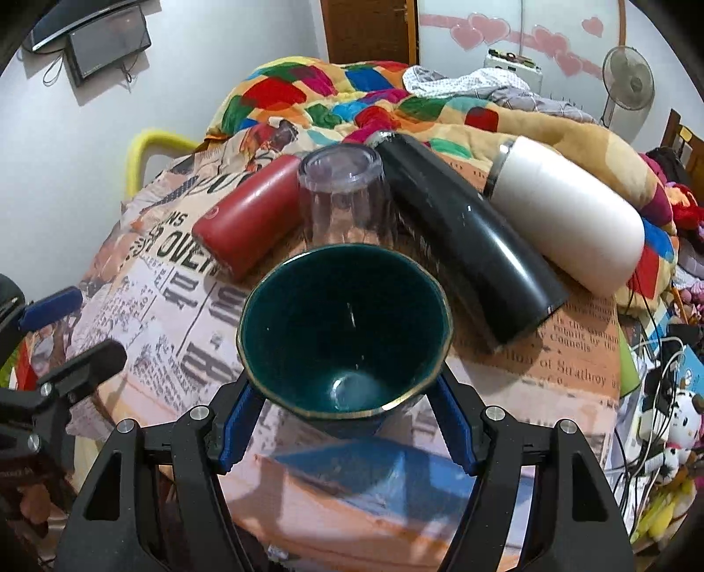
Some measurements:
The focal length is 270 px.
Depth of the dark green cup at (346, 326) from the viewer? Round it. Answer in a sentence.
The distance from the camera to the dark green cup at (346, 326) is 0.13 m.

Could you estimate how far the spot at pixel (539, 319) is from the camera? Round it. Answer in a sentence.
Looking through the camera, the spot at pixel (539, 319) is about 0.11 m away.

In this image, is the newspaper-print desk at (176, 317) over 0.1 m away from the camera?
yes

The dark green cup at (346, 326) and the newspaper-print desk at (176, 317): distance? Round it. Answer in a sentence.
The segment joining the dark green cup at (346, 326) and the newspaper-print desk at (176, 317) has a length of 0.17 m.

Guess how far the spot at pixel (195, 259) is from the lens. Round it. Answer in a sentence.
The estimated depth of the spot at pixel (195, 259) from the camera is 0.25 m.

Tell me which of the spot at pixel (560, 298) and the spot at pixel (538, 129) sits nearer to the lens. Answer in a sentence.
Between the spot at pixel (560, 298) and the spot at pixel (538, 129), the lens is nearest to the spot at pixel (560, 298).

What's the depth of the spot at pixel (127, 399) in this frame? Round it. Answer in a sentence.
The range from the camera to the spot at pixel (127, 399) is 0.17 m.

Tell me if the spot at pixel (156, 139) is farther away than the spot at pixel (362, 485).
yes

